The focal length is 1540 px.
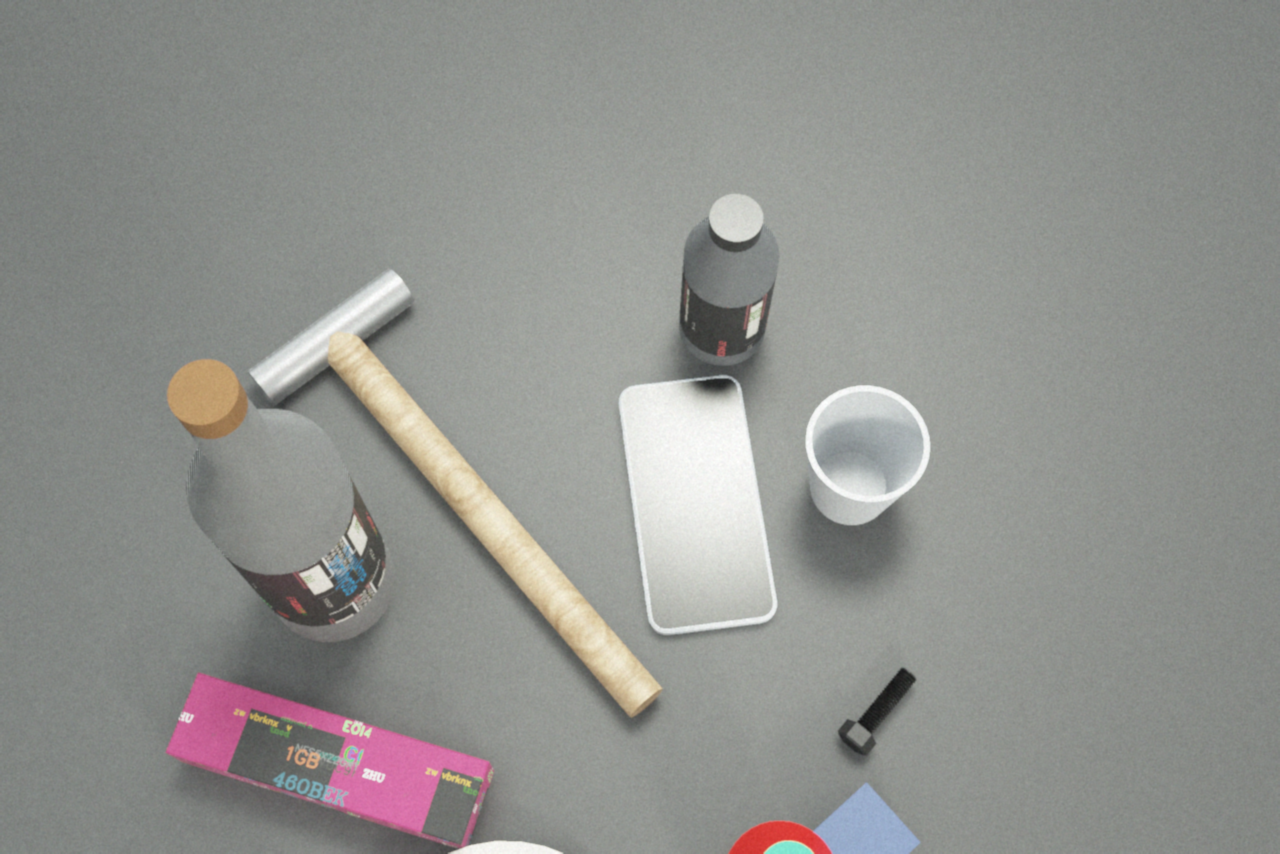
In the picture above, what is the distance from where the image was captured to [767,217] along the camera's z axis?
1020 mm

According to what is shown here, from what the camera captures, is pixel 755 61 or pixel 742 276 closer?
pixel 742 276

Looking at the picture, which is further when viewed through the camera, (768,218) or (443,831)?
(768,218)

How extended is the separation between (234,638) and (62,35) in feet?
1.49

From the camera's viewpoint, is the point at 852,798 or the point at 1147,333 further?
the point at 1147,333

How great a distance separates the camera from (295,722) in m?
0.86

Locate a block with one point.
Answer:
[866,827]

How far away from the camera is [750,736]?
89.8cm

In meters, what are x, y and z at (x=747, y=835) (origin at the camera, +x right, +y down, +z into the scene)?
(0.054, 0.207, 0.779)

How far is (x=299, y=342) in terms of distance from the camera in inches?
37.70

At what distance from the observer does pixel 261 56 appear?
3.488 ft

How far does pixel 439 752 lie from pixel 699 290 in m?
0.30

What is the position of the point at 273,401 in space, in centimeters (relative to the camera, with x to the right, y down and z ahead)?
(-22.8, -1.6, 95.5)

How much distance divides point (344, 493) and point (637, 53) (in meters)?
0.44

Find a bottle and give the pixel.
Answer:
(281, 507)

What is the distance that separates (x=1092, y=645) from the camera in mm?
918

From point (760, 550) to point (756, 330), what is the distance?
13.5cm

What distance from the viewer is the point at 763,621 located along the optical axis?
3.013 feet

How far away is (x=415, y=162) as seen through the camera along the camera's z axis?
3.392ft
